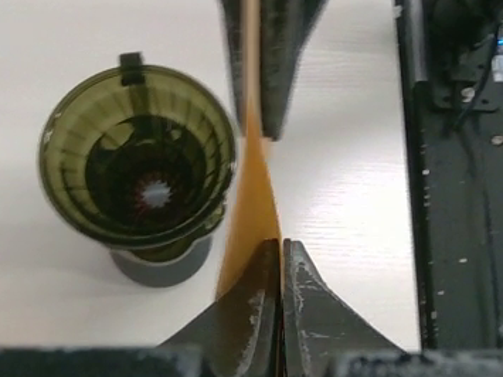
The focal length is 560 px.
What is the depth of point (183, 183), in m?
0.370
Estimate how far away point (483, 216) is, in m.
0.530
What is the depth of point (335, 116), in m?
0.553
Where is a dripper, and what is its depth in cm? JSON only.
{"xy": [138, 158], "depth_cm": 36.6}
